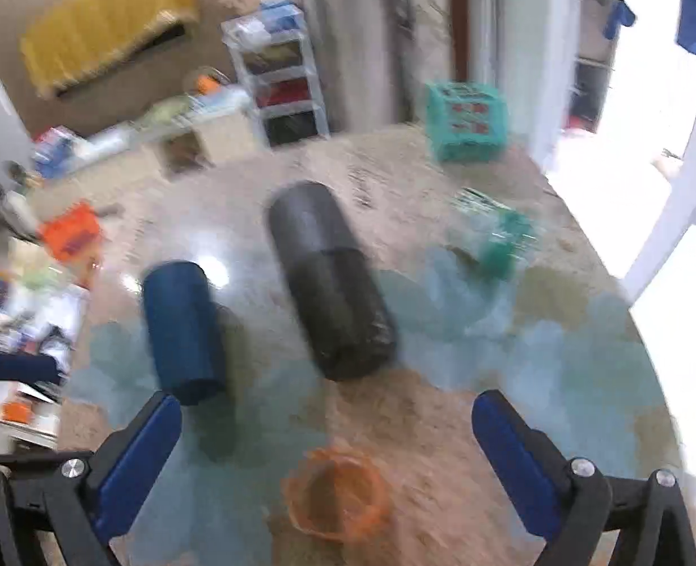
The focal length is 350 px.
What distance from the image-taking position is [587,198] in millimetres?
1409

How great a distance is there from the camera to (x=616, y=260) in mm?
1198

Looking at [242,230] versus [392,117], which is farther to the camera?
[392,117]

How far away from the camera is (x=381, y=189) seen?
421 millimetres

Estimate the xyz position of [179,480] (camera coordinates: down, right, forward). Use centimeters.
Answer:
(17.0, -14.3, 23.9)

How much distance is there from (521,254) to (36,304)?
1.22 metres

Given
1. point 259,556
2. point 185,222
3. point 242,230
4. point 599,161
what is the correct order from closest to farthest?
point 259,556, point 242,230, point 185,222, point 599,161

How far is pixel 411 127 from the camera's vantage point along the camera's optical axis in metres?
0.51

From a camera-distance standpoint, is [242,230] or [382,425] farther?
[242,230]

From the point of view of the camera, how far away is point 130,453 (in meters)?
0.07

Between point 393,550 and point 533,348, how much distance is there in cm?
20.3

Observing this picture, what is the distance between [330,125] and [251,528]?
1.80 metres

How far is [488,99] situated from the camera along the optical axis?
35.8 cm

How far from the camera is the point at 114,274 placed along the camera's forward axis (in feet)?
1.33

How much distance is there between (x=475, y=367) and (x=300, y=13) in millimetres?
1490

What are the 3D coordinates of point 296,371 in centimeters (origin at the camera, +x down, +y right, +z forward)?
(7.6, -4.5, 29.3)

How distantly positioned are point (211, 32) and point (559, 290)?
196.0cm

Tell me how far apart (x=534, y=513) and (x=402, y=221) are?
0.34 m

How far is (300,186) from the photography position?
0.32 metres

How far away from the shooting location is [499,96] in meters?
0.36

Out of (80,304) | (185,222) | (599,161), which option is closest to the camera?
(185,222)

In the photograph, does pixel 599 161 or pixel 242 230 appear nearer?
pixel 242 230

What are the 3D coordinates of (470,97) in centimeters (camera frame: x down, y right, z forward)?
(-22.5, 15.0, 36.1)
